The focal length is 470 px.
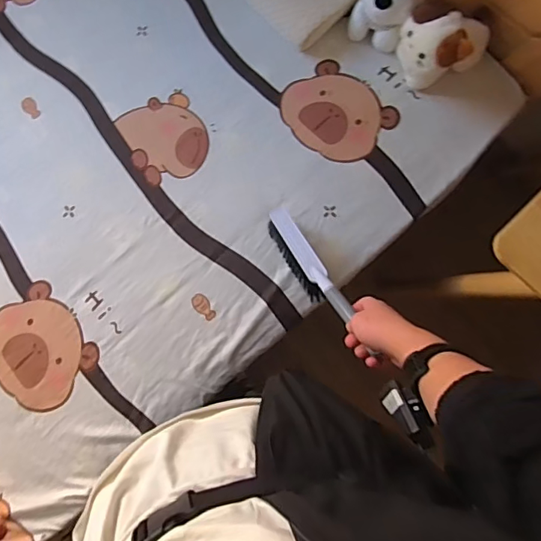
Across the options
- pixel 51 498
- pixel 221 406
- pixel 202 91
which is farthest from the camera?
pixel 202 91

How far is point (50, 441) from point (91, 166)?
1.782 feet

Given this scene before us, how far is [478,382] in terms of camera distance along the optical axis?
1.616 feet

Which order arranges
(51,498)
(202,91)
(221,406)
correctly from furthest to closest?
(202,91) → (51,498) → (221,406)

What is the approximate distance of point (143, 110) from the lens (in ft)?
3.152

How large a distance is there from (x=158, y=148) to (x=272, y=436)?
2.219ft

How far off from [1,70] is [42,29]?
0.454ft

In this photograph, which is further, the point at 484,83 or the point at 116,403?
the point at 484,83

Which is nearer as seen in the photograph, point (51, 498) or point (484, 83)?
point (51, 498)

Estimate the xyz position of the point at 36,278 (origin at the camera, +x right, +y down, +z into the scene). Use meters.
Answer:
(-0.488, 0.020, 0.916)

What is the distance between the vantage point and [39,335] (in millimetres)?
906

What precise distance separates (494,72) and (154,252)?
789 millimetres

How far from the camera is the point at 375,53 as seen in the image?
1.012m

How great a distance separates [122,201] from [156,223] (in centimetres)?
8.9

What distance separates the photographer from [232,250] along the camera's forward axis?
96.5cm

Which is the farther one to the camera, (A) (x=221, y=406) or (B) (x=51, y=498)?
(B) (x=51, y=498)

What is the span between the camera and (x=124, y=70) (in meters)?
0.960

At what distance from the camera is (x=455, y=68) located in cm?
100.2

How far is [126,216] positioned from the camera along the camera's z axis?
0.950 metres

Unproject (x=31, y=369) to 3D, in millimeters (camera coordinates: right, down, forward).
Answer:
(-472, 196, 898)

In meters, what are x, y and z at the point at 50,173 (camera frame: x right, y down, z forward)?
(-0.478, -0.205, 0.926)

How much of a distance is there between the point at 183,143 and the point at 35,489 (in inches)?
28.49

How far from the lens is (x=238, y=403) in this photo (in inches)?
22.12
